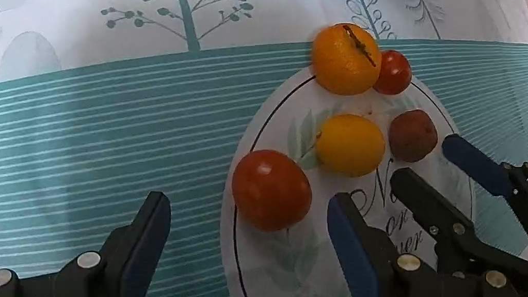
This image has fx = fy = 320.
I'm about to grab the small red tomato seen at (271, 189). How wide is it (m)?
Around 0.032 meters across.

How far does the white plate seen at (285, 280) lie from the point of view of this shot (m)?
0.144 meters, roughly.

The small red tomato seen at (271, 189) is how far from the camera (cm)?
12.7 centimeters, roughly.

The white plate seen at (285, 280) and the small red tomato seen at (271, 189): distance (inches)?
Roughly 2.2 inches.

